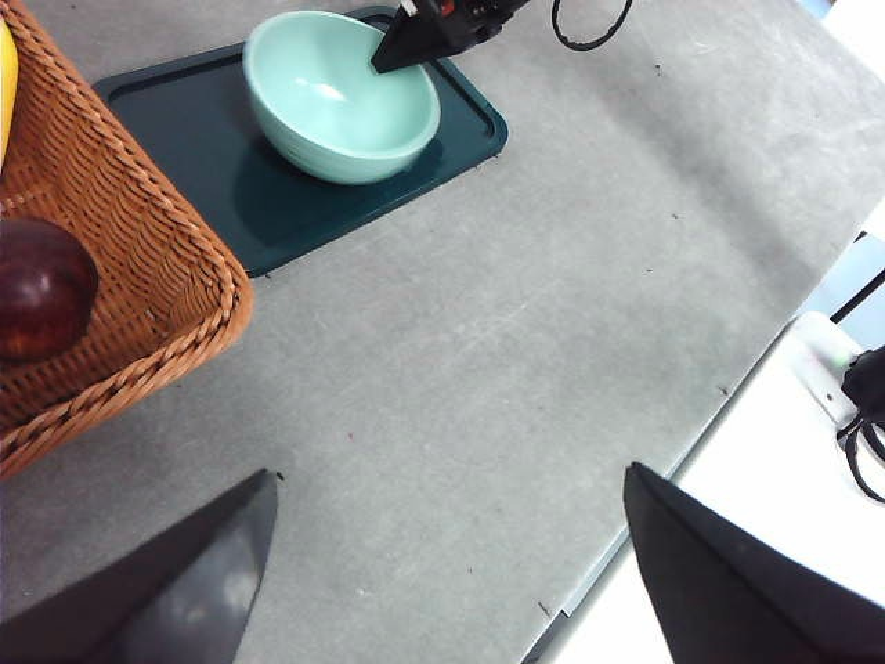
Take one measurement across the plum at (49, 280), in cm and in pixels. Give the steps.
Actual size ≈ 6.0 cm
Opposite edges: (49, 223), (49, 356)
Size in pixels = 356 − 223 = 133 px
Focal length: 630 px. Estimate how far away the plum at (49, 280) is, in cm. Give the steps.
Distance = focal length × actual size / size in pixels = 630 × 6.0 / 133 = 28.4 cm
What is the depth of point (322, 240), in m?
0.402
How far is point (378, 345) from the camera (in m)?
0.385
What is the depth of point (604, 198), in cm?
52.2
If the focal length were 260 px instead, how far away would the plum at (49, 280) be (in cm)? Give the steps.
Distance = focal length × actual size / size in pixels = 260 × 6.0 / 133 = 11.7 cm
